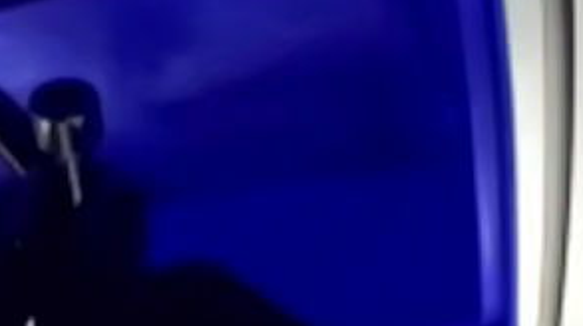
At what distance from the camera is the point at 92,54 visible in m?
0.201

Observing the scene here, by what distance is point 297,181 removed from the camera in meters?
0.219

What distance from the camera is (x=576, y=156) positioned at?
8.69 inches

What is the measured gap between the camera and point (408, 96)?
0.208 metres

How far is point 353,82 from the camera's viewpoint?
206mm

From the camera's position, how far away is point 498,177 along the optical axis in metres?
0.139

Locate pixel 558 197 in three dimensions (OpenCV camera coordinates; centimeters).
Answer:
(8.6, 1.2, 23.5)

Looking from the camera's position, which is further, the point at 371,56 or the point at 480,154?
the point at 371,56

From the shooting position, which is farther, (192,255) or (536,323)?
(536,323)

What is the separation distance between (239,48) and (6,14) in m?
0.065

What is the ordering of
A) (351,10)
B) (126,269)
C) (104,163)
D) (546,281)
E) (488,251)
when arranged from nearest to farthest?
1. (126,269)
2. (488,251)
3. (351,10)
4. (104,163)
5. (546,281)

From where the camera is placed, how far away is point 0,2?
0.397 feet

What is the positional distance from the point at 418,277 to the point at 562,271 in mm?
95

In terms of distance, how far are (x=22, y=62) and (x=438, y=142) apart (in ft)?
0.388

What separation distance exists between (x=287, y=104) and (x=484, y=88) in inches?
3.40

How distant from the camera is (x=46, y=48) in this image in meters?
0.200

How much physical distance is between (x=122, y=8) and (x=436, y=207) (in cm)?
9.8

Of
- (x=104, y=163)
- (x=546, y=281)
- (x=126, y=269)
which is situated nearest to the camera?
(x=126, y=269)

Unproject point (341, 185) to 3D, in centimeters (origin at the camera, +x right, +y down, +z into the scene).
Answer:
(1.4, 0.6, 21.5)

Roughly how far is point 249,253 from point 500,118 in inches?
3.45

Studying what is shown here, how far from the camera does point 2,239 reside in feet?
0.438

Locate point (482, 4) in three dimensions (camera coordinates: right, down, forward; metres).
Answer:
(0.032, -0.026, 0.121)

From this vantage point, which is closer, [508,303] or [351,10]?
[508,303]
